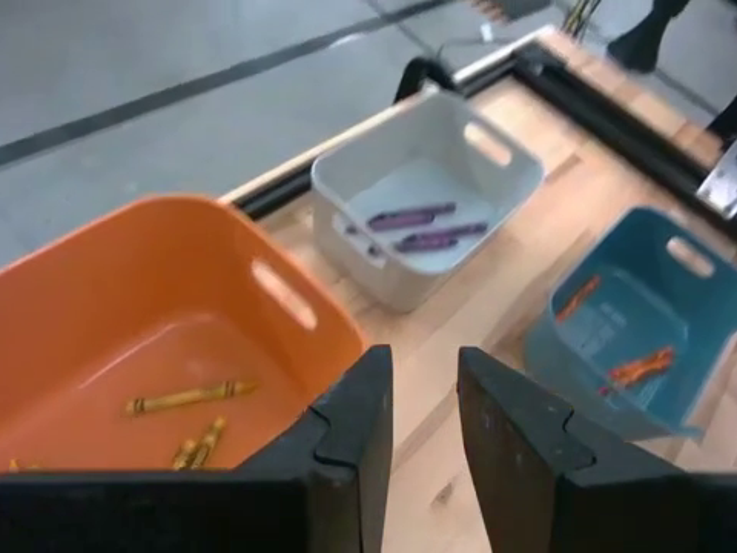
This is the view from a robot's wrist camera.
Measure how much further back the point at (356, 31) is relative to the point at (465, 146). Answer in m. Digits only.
1.65
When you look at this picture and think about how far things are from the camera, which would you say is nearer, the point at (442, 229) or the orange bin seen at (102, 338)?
orange bin seen at (102, 338)
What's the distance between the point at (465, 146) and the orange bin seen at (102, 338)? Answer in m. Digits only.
0.37
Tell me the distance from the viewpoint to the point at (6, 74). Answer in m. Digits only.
1.64
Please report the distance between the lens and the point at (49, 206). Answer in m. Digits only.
1.41
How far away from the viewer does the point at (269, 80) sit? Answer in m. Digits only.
1.87
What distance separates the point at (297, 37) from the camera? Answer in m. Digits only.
2.05
